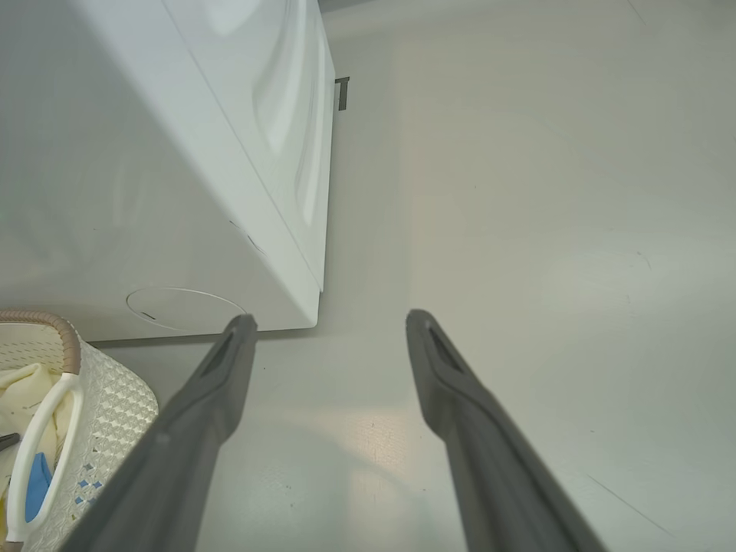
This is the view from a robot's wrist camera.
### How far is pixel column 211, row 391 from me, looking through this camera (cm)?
From where the picture was taken, pixel column 211, row 391 is about 7.8 centimeters away.

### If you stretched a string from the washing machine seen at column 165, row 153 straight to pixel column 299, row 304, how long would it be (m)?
Straight-line distance, the washing machine seen at column 165, row 153 to pixel column 299, row 304: 0.185 meters.

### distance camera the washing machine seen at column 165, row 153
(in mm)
In camera coordinates, the washing machine seen at column 165, row 153 has a depth of 175 millimeters.

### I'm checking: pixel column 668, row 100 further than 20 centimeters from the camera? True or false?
True

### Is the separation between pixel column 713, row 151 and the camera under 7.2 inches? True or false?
False

